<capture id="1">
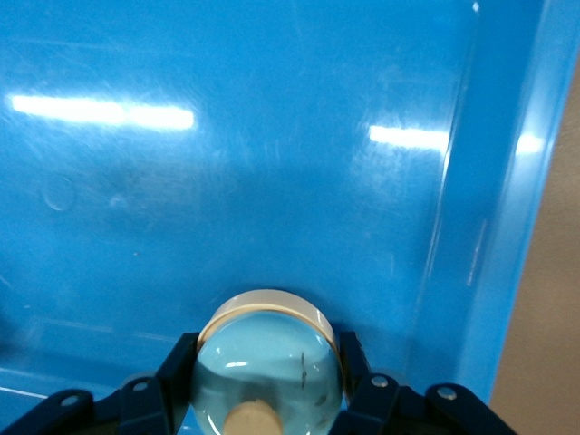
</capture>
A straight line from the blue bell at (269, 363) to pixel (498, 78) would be 5.1 in long.
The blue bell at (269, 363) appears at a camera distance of 4.7 in.
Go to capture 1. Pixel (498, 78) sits 4.9 in from the camera.
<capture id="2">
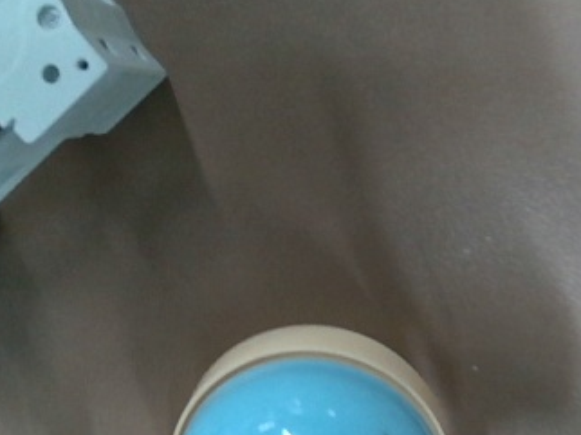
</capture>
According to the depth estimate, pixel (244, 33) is 5.9 in from the camera.
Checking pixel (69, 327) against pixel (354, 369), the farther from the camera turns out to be pixel (69, 327).
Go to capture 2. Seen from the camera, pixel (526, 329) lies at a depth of 6.0 in.
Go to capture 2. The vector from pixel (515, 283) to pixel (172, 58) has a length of 3.5 in.
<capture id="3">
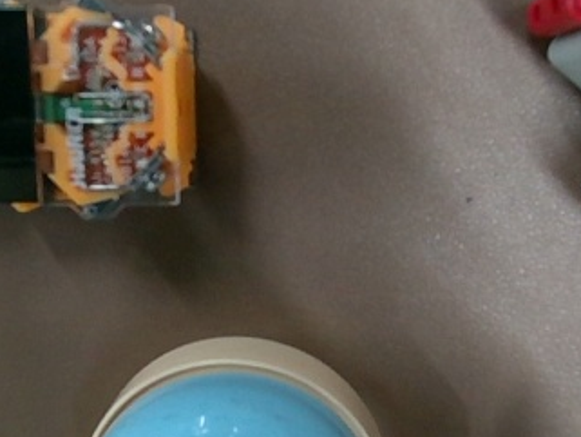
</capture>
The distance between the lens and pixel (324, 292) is 5.7 in.
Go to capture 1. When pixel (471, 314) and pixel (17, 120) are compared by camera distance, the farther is pixel (17, 120).
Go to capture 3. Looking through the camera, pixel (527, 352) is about 5.7 in away.
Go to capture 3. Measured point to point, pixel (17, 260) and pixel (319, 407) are 2.8 in apart.
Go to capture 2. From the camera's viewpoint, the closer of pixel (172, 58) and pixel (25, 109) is pixel (25, 109).
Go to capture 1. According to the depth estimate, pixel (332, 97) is 5.8 in from the camera.
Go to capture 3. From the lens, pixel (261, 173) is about 5.6 in away.
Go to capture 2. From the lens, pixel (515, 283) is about 6.0 in away.
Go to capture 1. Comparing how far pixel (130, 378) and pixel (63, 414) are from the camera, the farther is pixel (130, 378).
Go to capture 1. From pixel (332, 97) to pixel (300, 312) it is 3.5 in.
